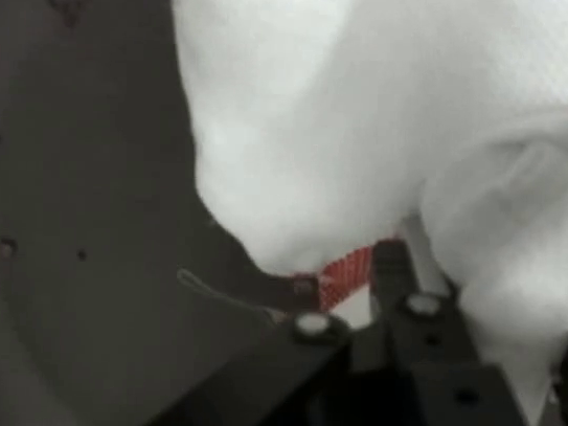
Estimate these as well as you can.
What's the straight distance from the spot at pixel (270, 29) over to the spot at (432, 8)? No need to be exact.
Approximately 3 centimetres.
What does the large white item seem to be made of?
Soft fabric
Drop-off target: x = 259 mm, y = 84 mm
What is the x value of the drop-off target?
259 mm
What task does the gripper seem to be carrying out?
Grasping or handling a white item
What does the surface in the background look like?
It is a plain dark grey surface with a few small dark spots.
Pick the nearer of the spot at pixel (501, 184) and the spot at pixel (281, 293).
The nearer one is the spot at pixel (501, 184).
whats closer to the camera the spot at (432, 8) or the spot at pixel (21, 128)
The spot at (432, 8) is in front.
